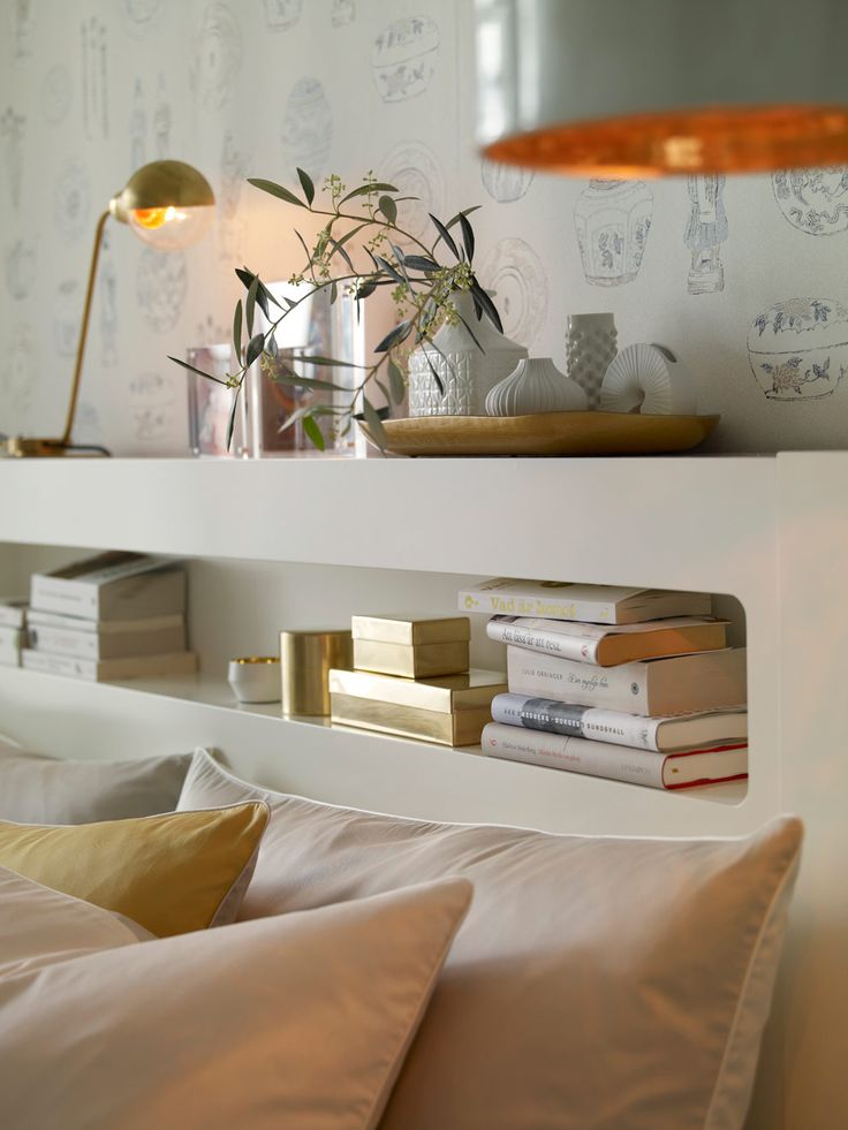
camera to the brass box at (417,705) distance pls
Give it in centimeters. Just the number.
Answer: 200
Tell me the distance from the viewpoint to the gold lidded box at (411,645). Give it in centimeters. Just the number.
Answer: 201
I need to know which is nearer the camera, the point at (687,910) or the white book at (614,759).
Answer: point at (687,910)
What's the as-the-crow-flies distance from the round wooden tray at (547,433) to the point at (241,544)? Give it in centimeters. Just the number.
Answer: 46
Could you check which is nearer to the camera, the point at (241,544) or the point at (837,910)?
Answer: point at (837,910)
